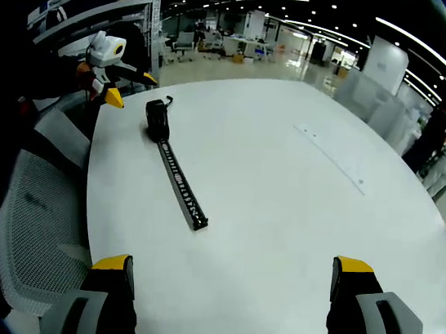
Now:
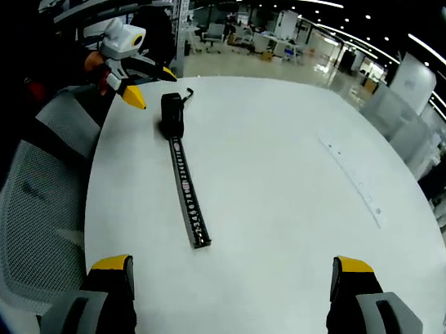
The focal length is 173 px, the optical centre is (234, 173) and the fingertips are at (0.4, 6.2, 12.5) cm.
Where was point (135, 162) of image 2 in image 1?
[127, 164]
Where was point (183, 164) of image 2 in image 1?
[173, 161]
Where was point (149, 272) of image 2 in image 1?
[148, 272]
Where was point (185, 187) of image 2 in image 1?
[178, 181]
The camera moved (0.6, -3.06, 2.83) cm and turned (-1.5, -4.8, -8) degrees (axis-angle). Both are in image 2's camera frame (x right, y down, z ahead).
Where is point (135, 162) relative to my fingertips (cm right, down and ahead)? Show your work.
Same point in image 1: (127, 164)
Lens distortion: too large to triangulate
Depth by eye ≈ 29.4 cm
Right of the camera ≈ -19.0 cm
Down from the camera ≈ -2.1 cm
From the fingertips = (right, down, depth) - fingertips = (-19.0, -2.1, 29.4) - (0.4, 6.2, 12.5) = (-19.4, -8.3, 16.9) cm
Between the fingers? no
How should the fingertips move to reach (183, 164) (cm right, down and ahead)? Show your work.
Same point in image 1: (173, 161)
Lens distortion: too large to triangulate
Depth by eye ≈ 30.2 cm
Right of the camera ≈ -9.1 cm
Down from the camera ≈ -1.5 cm
From the fingertips = (right, down, depth) - fingertips = (-9.1, -1.5, 30.2) - (0.4, 6.2, 12.5) = (-9.5, -7.7, 17.7) cm
Between the fingers? no
